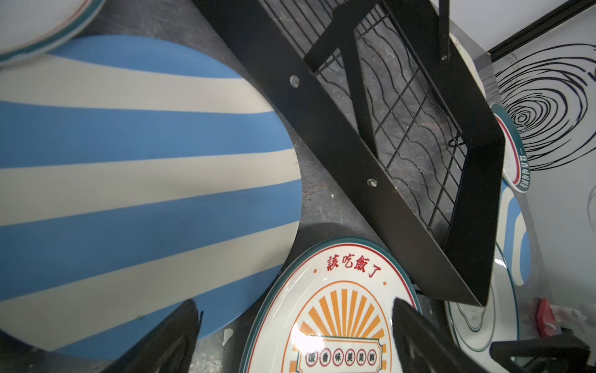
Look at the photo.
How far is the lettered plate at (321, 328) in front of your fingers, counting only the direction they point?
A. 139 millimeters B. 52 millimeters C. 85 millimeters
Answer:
B.
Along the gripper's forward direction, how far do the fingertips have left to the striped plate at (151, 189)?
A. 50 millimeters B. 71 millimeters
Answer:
B.
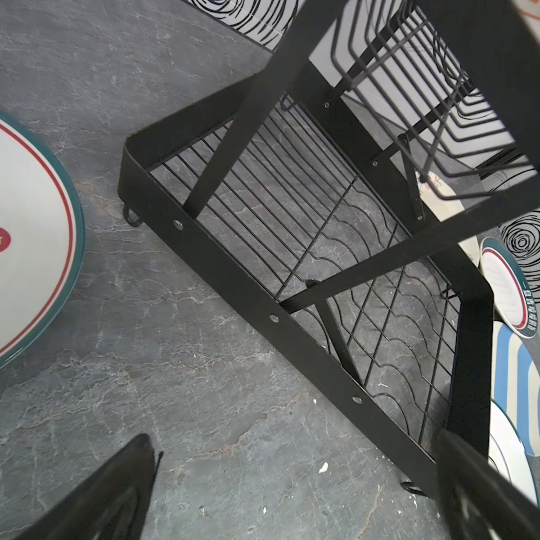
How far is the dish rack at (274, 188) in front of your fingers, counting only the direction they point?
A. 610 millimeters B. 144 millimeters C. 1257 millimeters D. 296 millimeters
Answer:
D.
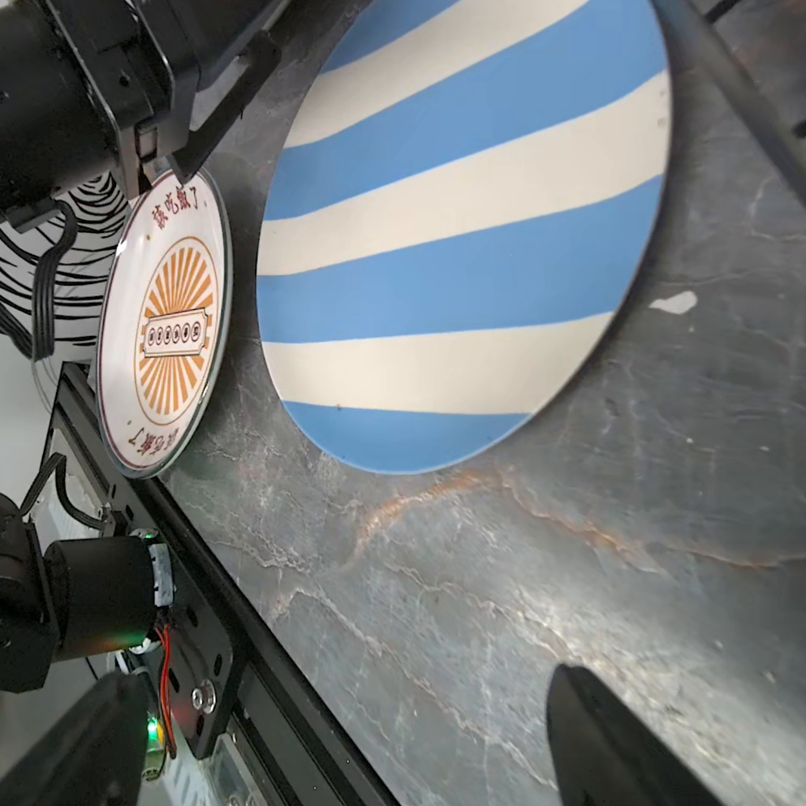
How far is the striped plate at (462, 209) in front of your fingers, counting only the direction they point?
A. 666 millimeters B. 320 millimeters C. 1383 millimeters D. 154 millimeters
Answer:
D.
